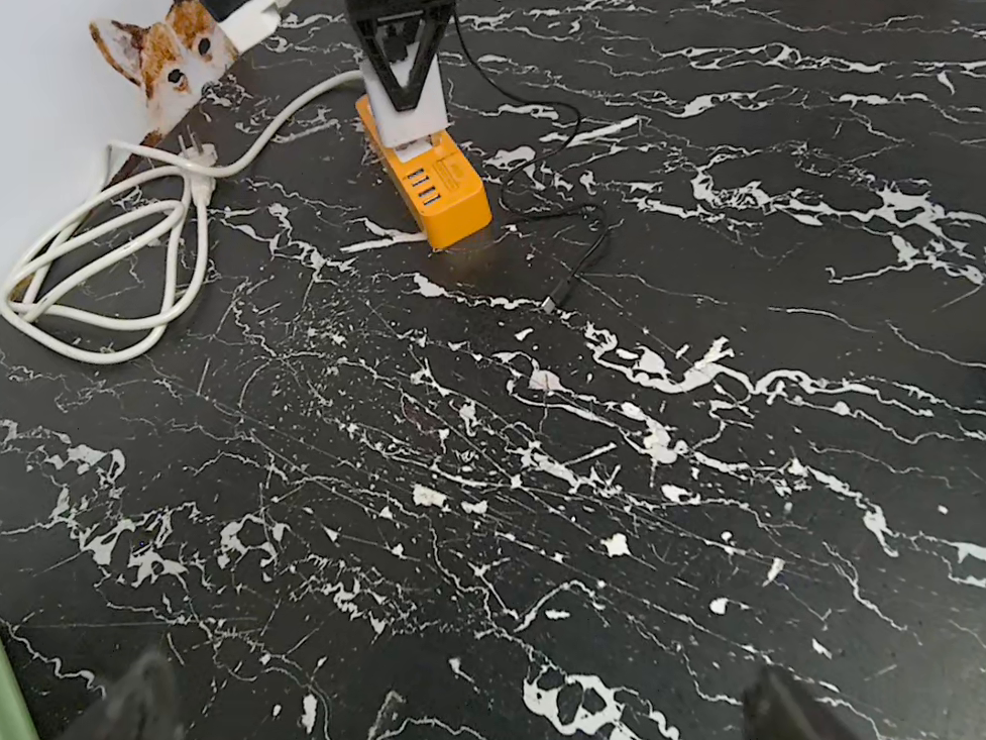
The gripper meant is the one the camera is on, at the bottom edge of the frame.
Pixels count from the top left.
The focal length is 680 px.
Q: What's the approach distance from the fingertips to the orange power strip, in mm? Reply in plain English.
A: Ignoring sideways offset, the orange power strip is ahead of the fingertips along the approach axis by 391 millimetres.
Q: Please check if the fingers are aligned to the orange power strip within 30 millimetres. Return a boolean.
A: false
